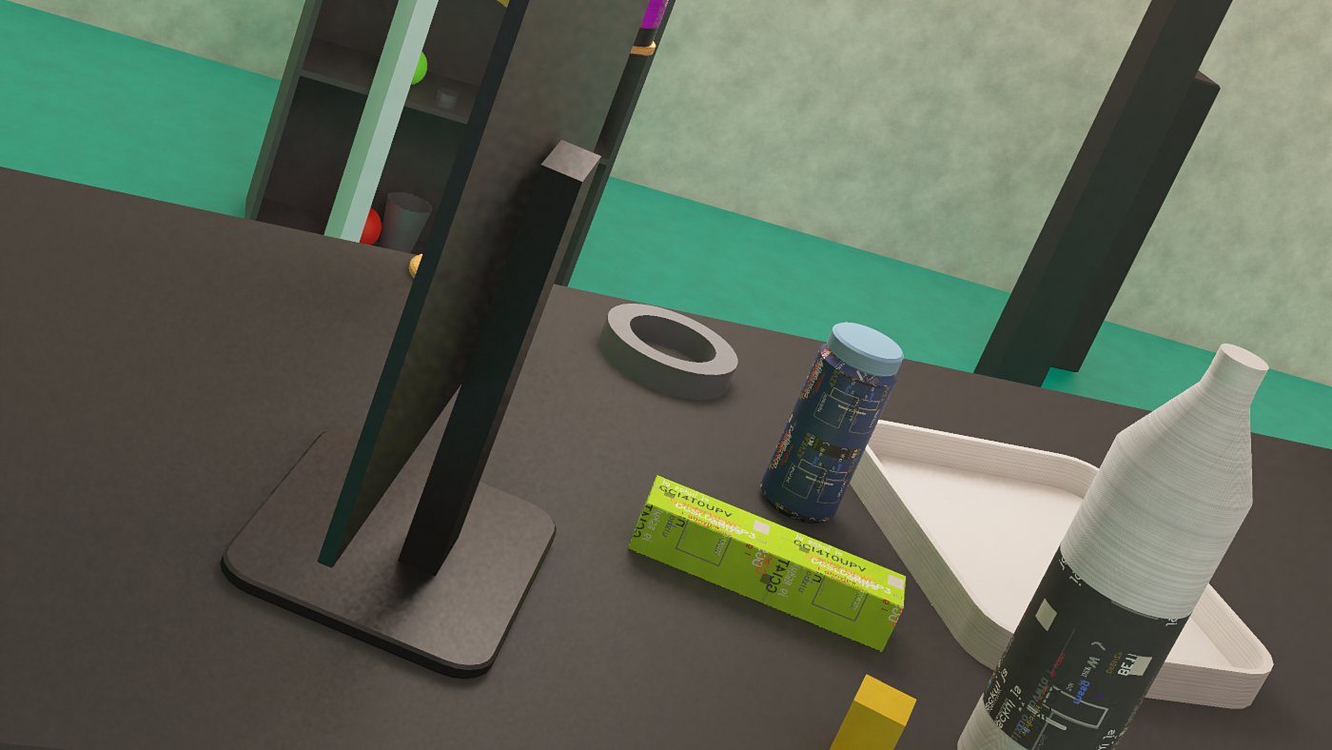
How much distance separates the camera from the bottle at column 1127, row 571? 1.17 meters
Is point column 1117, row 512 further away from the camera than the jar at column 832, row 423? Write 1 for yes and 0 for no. 0
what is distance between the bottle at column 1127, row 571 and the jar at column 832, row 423 0.32 meters
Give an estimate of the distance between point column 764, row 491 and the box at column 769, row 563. 0.15 meters
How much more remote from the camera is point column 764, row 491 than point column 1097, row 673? 0.29 meters
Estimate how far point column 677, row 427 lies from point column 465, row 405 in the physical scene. 0.40 meters
